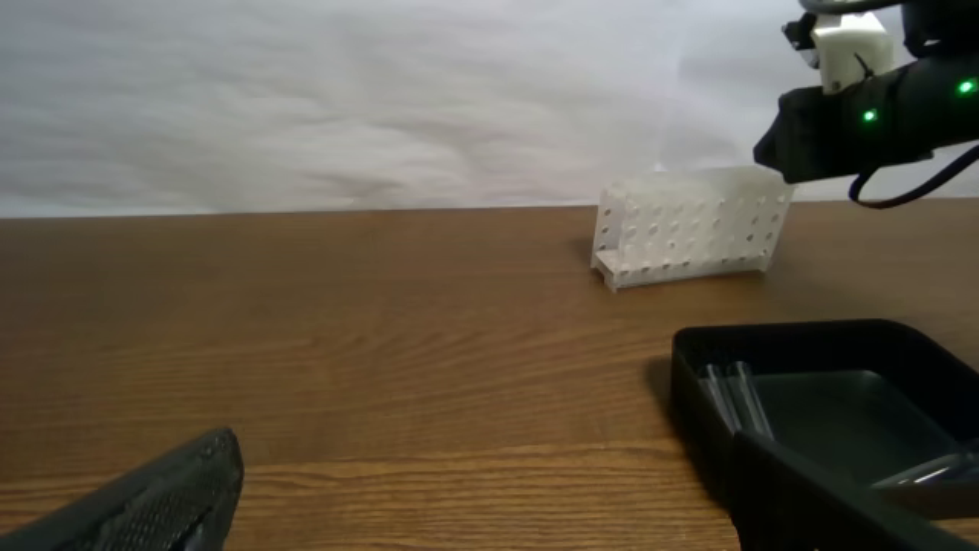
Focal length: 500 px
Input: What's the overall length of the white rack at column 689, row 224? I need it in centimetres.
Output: The physical length of the white rack at column 689, row 224 comes to roughly 18.1 centimetres.
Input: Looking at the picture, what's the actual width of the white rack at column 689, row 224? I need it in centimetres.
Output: The span of the white rack at column 689, row 224 from edge to edge is 10.1 centimetres.
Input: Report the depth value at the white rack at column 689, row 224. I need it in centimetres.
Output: In camera coordinates, the white rack at column 689, row 224 has a depth of 45.6 centimetres.
